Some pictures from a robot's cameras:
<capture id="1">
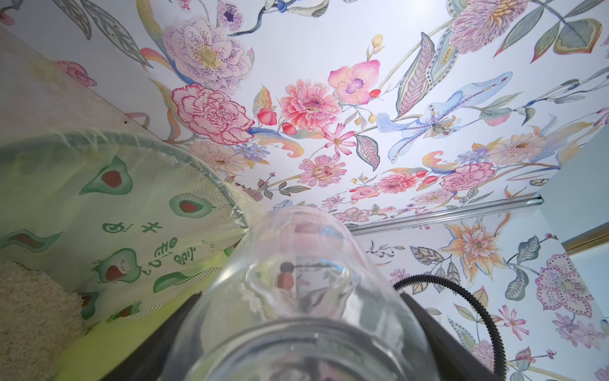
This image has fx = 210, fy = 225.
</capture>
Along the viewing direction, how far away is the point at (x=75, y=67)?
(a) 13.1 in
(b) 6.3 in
(a)
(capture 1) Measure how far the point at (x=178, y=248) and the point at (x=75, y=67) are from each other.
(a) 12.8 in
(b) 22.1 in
(a)
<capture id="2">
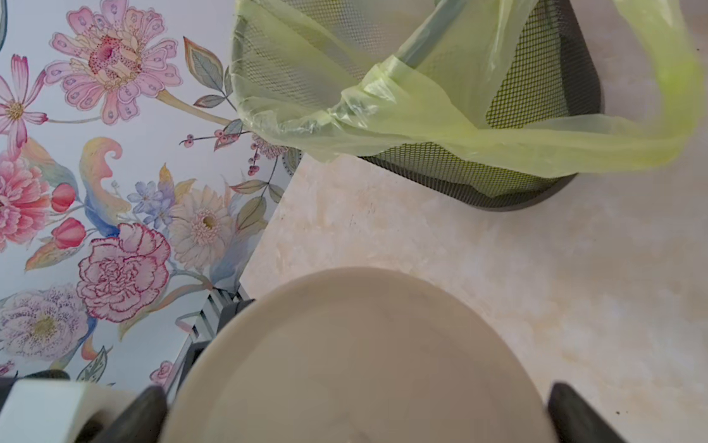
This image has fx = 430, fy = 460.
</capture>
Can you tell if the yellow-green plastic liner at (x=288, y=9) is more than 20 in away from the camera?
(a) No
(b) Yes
(a)
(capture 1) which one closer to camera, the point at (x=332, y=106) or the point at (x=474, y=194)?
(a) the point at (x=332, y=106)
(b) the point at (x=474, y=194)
(a)
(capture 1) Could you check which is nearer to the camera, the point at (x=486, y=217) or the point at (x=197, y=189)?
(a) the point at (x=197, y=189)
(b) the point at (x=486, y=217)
(a)
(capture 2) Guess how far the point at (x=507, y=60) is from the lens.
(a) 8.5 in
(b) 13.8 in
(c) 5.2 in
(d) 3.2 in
(a)
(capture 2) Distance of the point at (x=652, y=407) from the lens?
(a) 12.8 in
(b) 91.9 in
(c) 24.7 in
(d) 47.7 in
(a)
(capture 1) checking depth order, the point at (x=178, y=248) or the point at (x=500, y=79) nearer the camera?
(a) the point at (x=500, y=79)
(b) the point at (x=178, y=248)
(b)
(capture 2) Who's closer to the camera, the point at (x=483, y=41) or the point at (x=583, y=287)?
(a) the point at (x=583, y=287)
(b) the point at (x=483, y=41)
(b)
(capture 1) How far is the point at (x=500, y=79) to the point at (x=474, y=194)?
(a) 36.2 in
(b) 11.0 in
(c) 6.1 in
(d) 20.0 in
(d)
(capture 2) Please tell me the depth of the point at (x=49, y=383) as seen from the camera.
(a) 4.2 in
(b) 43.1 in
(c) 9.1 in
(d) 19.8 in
(a)
